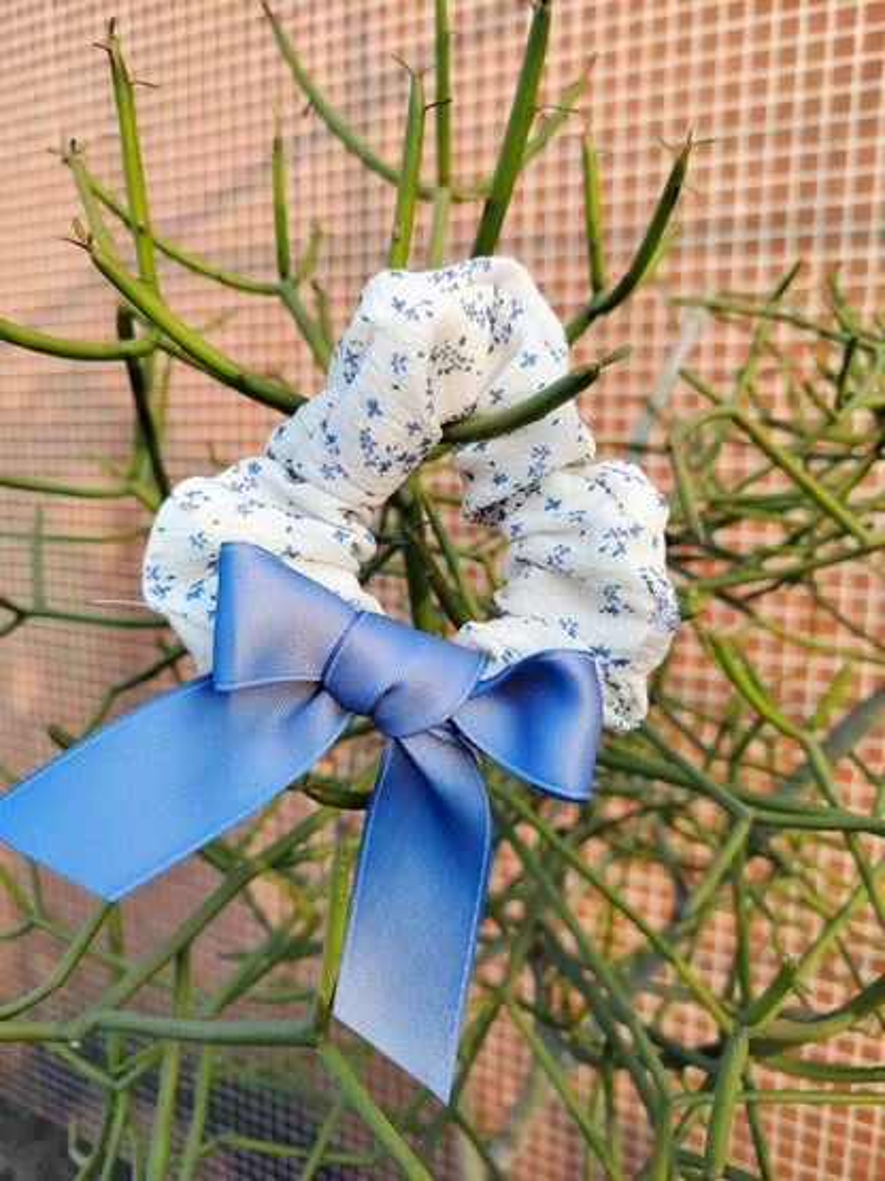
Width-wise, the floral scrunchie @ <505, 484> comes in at 105 mm.
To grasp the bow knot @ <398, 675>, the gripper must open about 21 mm.
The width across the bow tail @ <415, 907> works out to 27 mm.
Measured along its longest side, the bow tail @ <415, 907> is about 69 mm.
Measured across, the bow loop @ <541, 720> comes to 27 mm.
